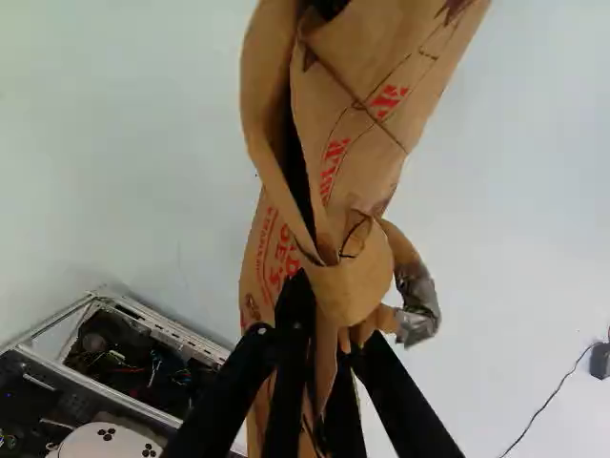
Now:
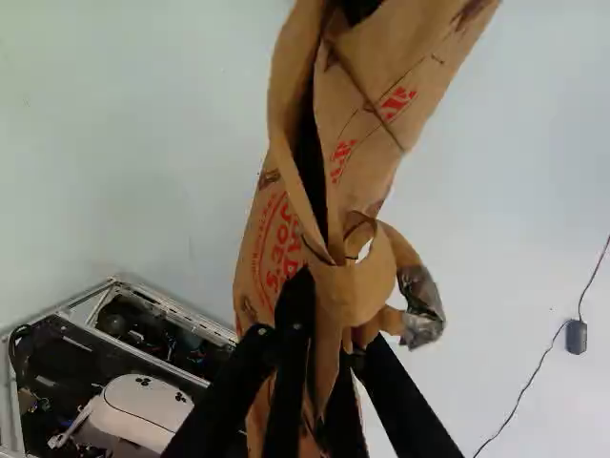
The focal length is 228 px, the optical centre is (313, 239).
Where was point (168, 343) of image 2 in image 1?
[152, 363]
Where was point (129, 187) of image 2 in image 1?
[110, 189]
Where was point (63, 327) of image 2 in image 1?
[22, 364]
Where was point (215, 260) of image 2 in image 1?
[207, 270]
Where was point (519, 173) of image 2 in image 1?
[561, 178]
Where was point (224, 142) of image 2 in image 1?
[216, 139]
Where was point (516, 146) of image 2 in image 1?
[559, 146]
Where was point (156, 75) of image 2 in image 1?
[138, 60]
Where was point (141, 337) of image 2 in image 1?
[122, 357]
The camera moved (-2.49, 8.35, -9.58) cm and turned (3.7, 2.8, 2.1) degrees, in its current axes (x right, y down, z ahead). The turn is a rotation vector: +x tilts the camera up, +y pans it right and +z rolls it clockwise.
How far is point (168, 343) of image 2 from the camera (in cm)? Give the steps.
In image 1: (152, 363)
Lens distortion: small
Without the rotation = (152, 363) rotated by (-3.7, -2.8, -2.1) degrees = (133, 395)
Shift in y = 395 - 343 = 52 px
Pixels from centre = 395 - 239 = 156 px
Depth = (focal length · move down - pixels from centre · move ahead) / shift = (228 · 8.35 - 156 · (-9.58)) / 52 = (1903.8 - (-1494.48)) / 52 = 3398.28 / 52 = 65.4 cm
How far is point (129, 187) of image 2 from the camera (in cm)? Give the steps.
In image 1: (110, 189)
Lens distortion: small
Without the rotation = (110, 189) rotated by (-3.7, -2.8, -2.1) degrees = (90, 210)
Shift in x = 90 - 129 = -39 px
Pixels from centre = 90 - 313 = -223 px
Depth = (focal length · move right - pixels from centre · move ahead) / shift = (228 · (-2.49) - (-223) · (-9.58)) / (-39) = (-567.72 - 2136.34) / (-39) = -2704.06 / (-39) = 69.3 cm
